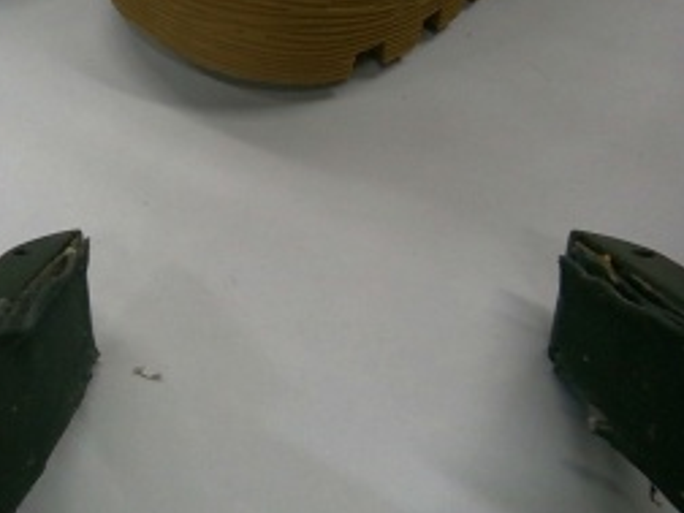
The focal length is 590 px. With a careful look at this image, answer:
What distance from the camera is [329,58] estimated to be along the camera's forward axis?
0.415 ft

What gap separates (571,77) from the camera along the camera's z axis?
14.6 cm

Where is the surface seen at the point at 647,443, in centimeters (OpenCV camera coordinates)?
(3.6, 2.2, 7.7)

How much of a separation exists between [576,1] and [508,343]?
10.3cm

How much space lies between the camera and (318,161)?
127 mm

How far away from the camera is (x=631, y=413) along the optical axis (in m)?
0.079

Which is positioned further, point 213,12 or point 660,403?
point 213,12

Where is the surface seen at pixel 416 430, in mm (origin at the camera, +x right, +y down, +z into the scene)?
(12, 28, 100)

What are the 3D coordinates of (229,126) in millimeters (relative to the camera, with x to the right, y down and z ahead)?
(-25, -29, 130)

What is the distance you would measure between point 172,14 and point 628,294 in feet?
0.327

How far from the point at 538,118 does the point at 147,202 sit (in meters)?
0.089

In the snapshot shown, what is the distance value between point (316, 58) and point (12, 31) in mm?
81

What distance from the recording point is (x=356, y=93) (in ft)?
0.452

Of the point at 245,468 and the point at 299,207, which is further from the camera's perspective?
the point at 299,207

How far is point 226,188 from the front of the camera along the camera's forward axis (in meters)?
0.121

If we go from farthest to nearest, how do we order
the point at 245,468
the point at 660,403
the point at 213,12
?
1. the point at 213,12
2. the point at 245,468
3. the point at 660,403

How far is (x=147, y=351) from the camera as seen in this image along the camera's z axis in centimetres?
10.2

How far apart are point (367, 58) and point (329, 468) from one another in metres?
0.096

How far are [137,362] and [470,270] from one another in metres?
0.064

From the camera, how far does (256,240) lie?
0.378ft

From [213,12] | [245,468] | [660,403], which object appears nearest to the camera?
[660,403]

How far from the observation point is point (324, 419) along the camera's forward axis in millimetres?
100
